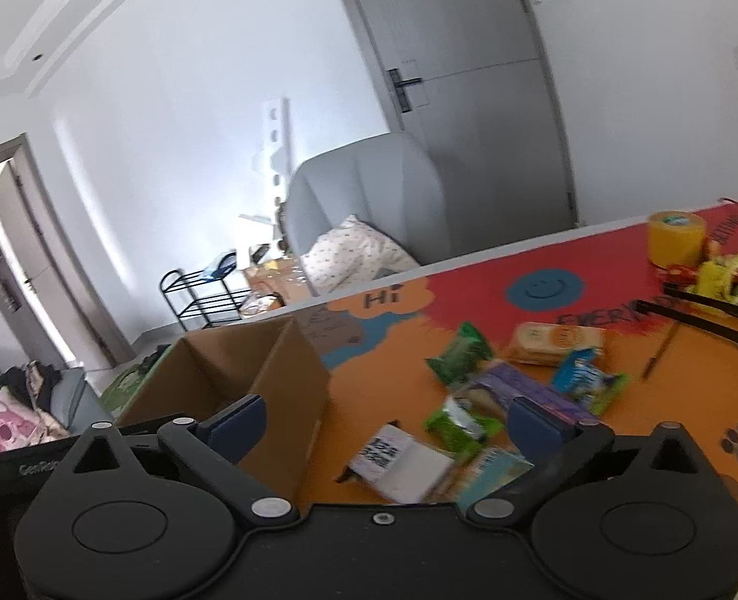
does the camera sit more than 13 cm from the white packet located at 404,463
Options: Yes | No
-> Yes
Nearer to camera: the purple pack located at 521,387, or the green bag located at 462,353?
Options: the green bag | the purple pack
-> the purple pack
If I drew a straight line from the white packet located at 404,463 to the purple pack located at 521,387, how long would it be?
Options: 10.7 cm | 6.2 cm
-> 10.7 cm
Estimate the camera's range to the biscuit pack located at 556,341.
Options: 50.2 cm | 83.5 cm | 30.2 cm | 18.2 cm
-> 30.2 cm
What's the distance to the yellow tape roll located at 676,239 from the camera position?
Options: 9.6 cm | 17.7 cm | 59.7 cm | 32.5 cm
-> 32.5 cm
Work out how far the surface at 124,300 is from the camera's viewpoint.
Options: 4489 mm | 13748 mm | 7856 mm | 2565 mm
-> 2565 mm
